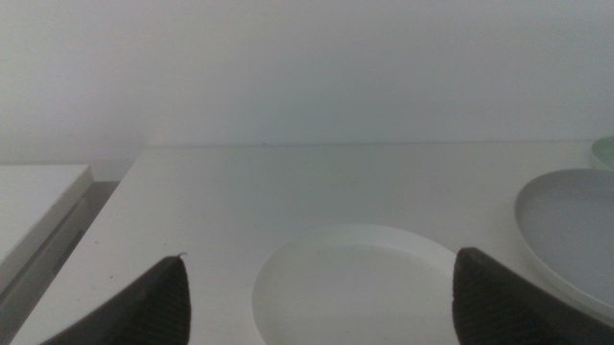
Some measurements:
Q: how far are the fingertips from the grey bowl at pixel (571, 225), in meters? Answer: 0.436 m
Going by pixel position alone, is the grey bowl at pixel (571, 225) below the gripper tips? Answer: nope
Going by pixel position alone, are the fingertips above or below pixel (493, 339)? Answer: above
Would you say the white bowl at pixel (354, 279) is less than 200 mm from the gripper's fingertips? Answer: nope
